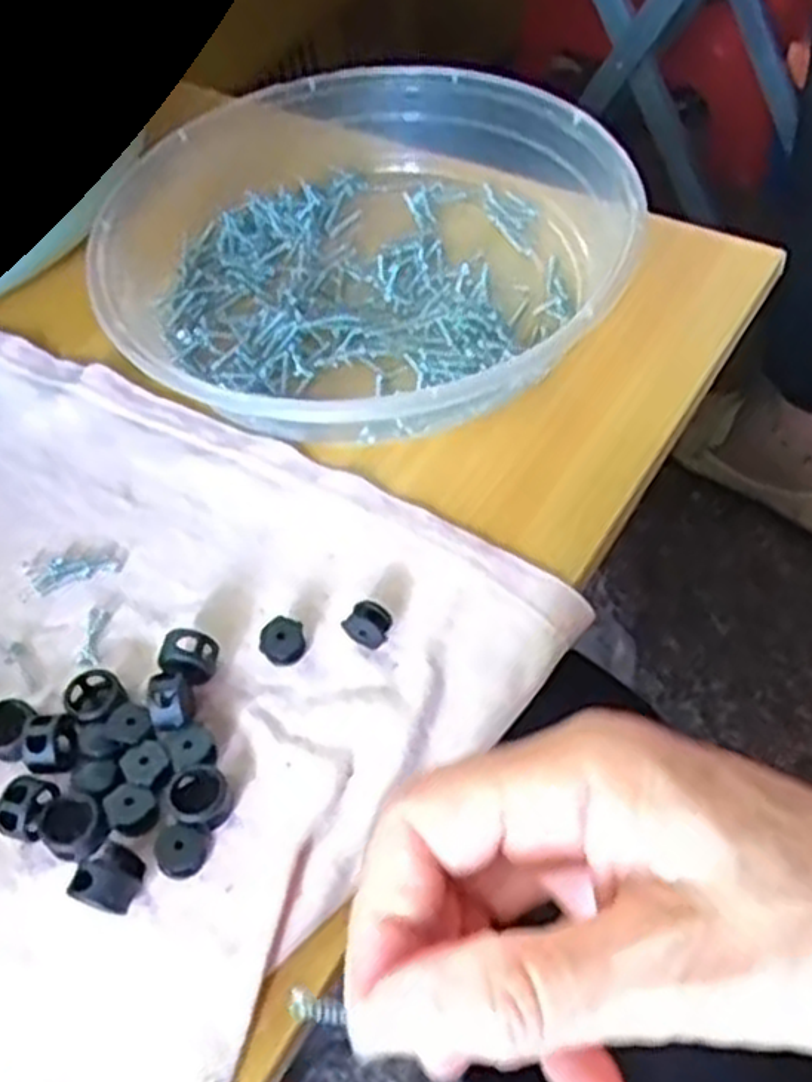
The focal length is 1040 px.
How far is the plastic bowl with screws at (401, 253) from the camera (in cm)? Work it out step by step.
Opposite edges: (87, 250), (641, 250)
Actual size ≈ 22.1 cm
Size in the image = 641 - 87 = 554 px
Distance from the camera = focal length · actual size / size in the image = 1040 · 22.1 / 554 = 41.5 cm
